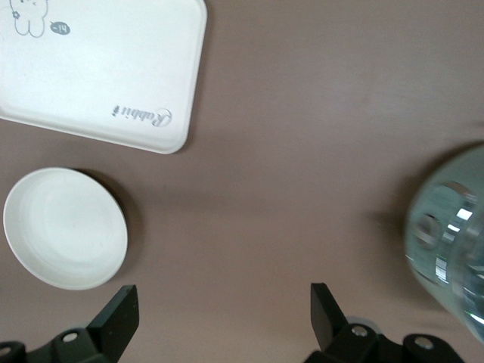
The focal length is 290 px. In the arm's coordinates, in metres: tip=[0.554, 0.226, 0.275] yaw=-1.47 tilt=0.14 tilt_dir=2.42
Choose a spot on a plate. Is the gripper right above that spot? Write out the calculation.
Plate: pixel (64, 224)
Going straight down, the gripper lands at: (253, 184)
Gap right in the picture ≈ -0.306 m
Gap up in the picture ≈ -0.069 m
Picture right, in the arm's axes = (cos(yaw), sin(yaw)) = (cos(-1.47), sin(-1.47)) = (0.101, -0.995)
Picture up, in the arm's axes = (-sin(yaw), cos(yaw)) = (0.995, 0.101)
Move = gap right × picture right + gap up × picture up = -0.306 × (0.101, -0.995) + (-0.069) × (0.995, 0.101) = (-0.100, 0.298) m
Target = tip + move = (0.554, 0.226) + (-0.100, 0.298) = (0.454, 0.524) m
Length of the move = √((-0.100)² + 0.298²) = 0.314 m
Lined up (within 0.02 m)? 0.314 ≥ 0.02, so no
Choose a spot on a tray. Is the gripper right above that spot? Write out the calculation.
Tray: pixel (100, 69)
Going straight down, the gripper lands at: (253, 184)
Gap right in the picture ≈ -0.214 m
Gap up in the picture ≈ 0.165 m
Picture right, in the arm's axes = (cos(yaw), sin(yaw)) = (cos(-1.47), sin(-1.47)) = (0.101, -0.995)
Picture up, in the arm's axes = (-sin(yaw), cos(yaw)) = (0.995, 0.101)
Move = gap right × picture right + gap up × picture up = -0.214 × (0.101, -0.995) + 0.165 × (0.995, 0.101) = (0.143, 0.230) m
Target = tip + move = (0.554, 0.226) + (0.143, 0.230) = (0.697, 0.456) m
Length of the move = √(0.143² + 0.230²) = 0.271 m
Lined up (within 0.02 m)? 0.271 ≥ 0.02, so no
